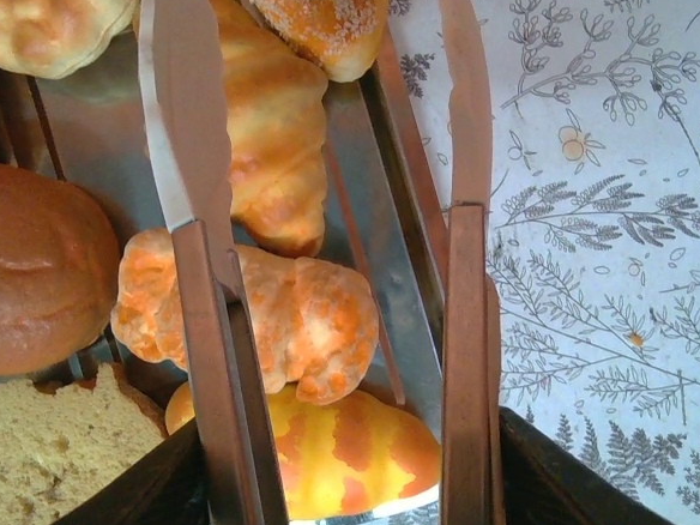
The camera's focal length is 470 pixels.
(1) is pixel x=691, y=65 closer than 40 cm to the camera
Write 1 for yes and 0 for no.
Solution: 1
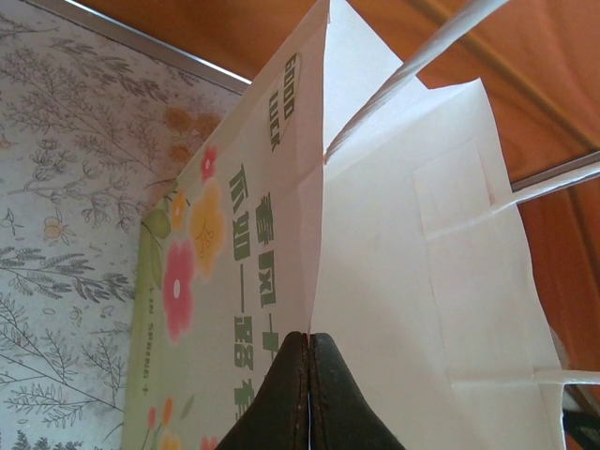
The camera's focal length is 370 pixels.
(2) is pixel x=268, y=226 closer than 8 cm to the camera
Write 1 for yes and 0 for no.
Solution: 0
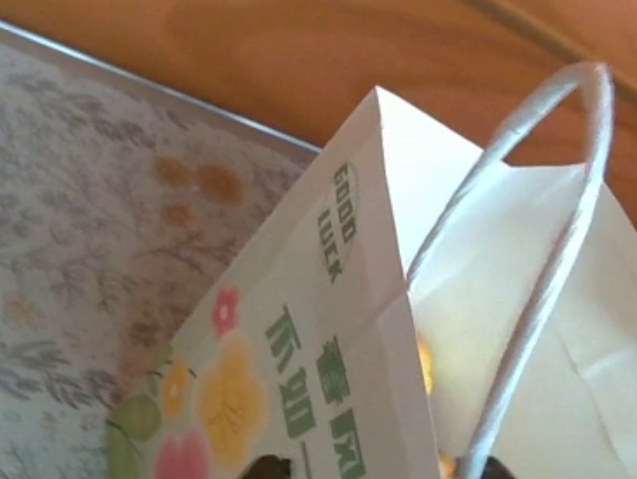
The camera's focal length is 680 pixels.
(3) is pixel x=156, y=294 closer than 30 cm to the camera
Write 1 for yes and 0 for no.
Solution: 0
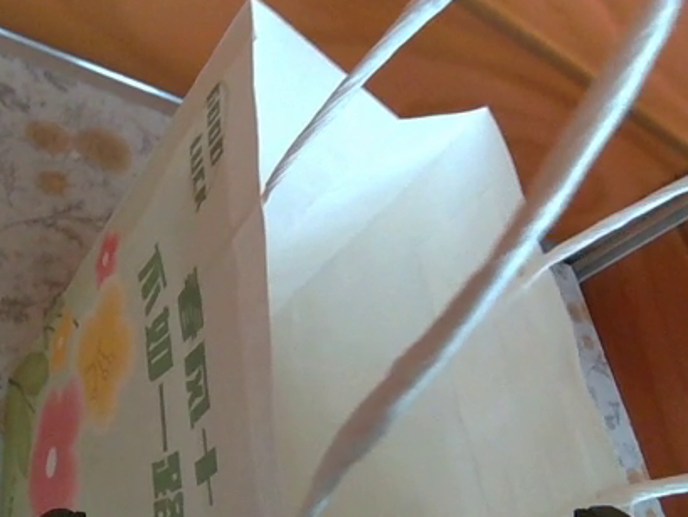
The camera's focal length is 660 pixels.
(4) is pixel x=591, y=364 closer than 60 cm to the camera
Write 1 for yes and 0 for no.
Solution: 0
